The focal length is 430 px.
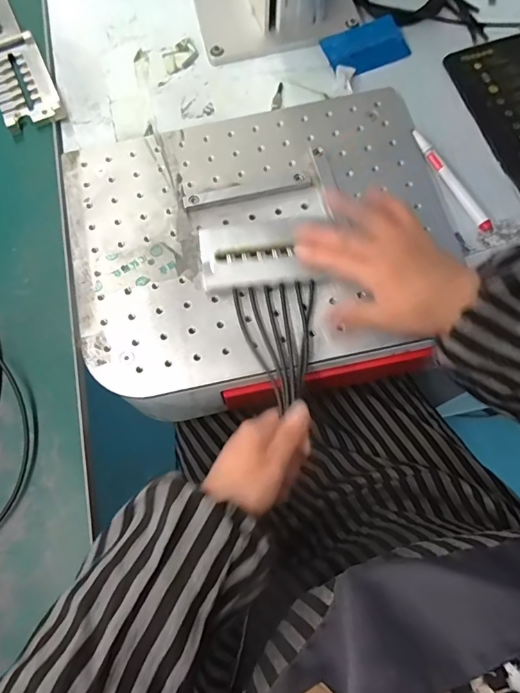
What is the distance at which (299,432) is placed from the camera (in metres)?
0.311

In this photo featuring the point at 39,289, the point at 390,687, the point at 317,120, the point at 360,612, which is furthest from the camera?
the point at 317,120

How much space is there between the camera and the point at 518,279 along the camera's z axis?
30.2 centimetres

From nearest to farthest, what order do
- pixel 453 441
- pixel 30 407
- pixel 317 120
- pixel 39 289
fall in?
1. pixel 30 407
2. pixel 39 289
3. pixel 317 120
4. pixel 453 441

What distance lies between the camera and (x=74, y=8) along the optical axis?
0.504 m

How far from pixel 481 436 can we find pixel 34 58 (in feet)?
2.240

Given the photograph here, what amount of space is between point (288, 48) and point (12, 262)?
370 mm

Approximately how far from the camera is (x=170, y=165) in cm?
43.3

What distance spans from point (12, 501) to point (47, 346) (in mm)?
135

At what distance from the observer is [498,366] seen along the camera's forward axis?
1.046ft

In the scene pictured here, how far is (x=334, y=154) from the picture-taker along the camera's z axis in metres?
0.437

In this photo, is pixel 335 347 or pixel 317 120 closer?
pixel 335 347

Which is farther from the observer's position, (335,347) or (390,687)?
(335,347)

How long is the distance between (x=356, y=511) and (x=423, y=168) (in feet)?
1.143

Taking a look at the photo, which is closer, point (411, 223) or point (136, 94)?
point (411, 223)

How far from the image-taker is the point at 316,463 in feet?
1.595

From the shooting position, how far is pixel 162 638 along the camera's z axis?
0.742 ft

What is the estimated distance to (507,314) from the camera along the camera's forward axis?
12.05 inches

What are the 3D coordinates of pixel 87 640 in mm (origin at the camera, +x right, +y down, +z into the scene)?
(-95, 162, 222)

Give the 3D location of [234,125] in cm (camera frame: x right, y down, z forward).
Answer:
(-2.8, -22.2, 45.1)

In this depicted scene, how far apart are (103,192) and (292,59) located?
0.253 meters

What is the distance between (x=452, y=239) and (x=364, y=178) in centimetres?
9.9

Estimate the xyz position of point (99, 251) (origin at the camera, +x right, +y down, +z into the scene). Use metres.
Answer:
(-0.150, -0.088, 0.399)
